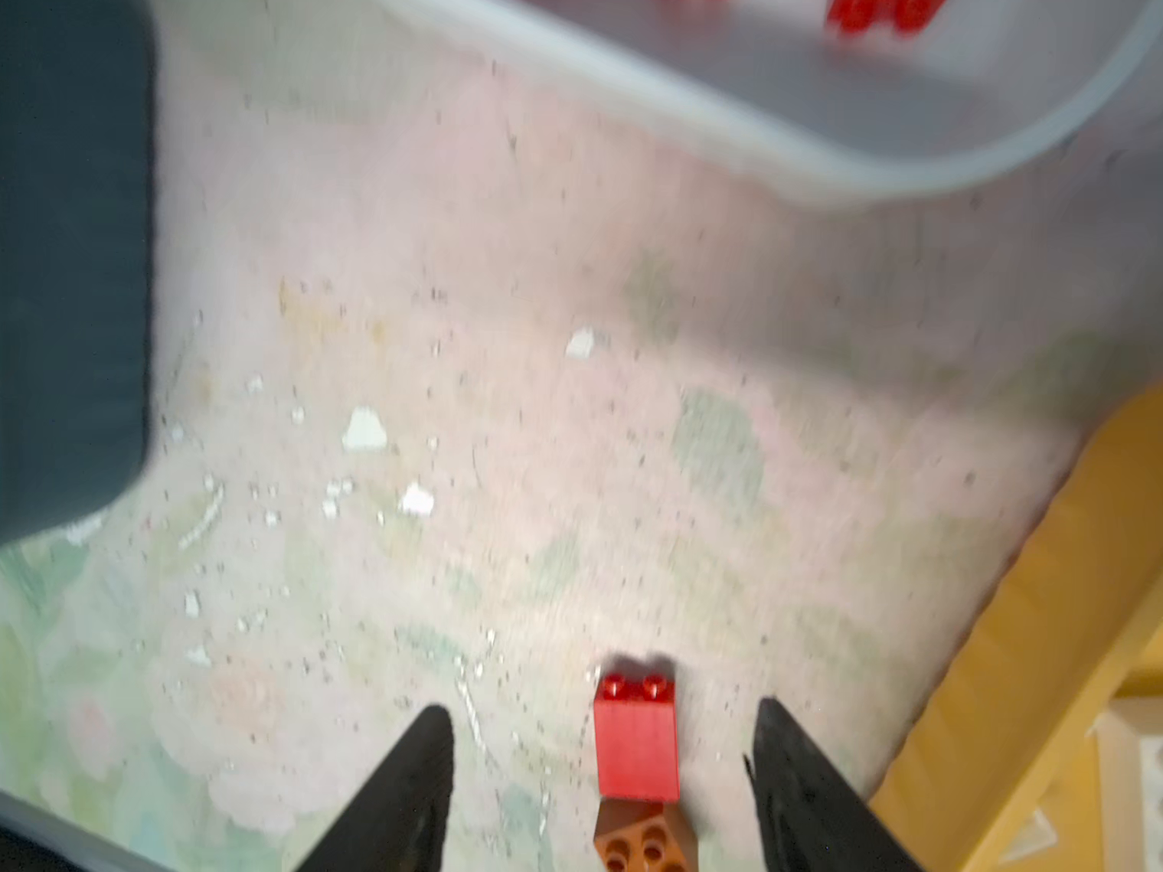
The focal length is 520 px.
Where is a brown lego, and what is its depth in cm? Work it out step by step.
Position in the image: (645, 835)
Edges: (595, 835), (694, 835)
Span in pixels = 694 − 595 = 99 px
Actual span ≈ 4.0 cm
Depth = focal length × actual span / span in pixels = 520 × 4.0 / 99 = 21.0 cm
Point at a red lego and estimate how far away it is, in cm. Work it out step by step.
Position in the image: (630, 707)
Edges: (596, 741), (676, 736)
Span in pixels = √((676 − 596)² + (741 − 736)²) = 80 px
Actual span ≈ 3.1 cm
Depth = focal length × actual span / span in pixels = 520 × 3.1 / 80 = 20.1 cm
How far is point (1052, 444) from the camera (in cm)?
17.6
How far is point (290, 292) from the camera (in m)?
0.217
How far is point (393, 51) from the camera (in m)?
0.197
